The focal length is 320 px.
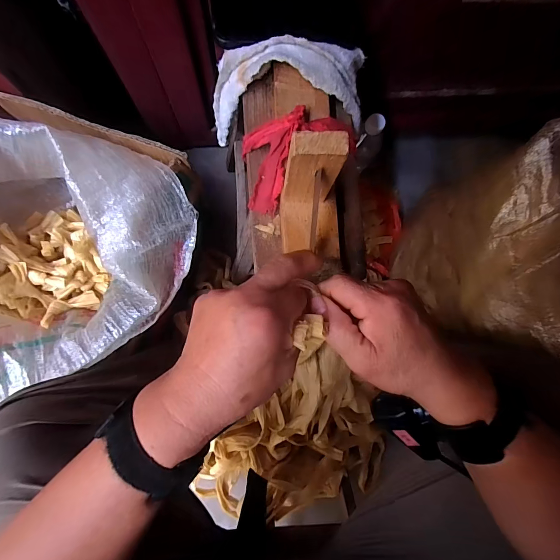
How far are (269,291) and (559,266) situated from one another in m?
0.36

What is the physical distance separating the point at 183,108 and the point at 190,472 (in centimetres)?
56.4

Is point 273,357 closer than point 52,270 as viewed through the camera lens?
Yes

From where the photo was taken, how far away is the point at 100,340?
373 mm

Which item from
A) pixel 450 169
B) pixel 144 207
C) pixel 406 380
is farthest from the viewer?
pixel 450 169

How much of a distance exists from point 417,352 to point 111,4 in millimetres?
492

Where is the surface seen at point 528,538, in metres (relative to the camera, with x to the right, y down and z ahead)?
(0.182, 0.189, 0.234)

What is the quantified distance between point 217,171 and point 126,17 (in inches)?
11.62

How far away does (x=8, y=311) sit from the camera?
47.9 cm

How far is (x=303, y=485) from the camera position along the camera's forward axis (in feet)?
1.92

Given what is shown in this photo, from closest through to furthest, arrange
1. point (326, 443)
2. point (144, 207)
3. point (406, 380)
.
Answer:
point (406, 380), point (144, 207), point (326, 443)

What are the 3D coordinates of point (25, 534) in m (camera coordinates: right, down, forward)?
(-0.156, 0.156, 0.196)

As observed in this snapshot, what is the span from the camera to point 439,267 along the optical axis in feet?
1.67

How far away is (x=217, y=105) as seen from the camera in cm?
39.5

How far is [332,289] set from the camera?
23.8cm

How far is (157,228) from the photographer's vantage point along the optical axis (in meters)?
0.41

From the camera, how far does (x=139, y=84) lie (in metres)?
0.50

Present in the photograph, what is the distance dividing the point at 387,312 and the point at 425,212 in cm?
43.0

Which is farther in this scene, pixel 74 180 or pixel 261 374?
pixel 74 180

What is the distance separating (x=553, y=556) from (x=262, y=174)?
0.39 metres

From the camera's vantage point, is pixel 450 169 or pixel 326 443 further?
pixel 450 169

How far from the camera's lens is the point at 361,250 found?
1.187ft

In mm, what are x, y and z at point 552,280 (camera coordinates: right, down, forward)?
(313, 1, 367)
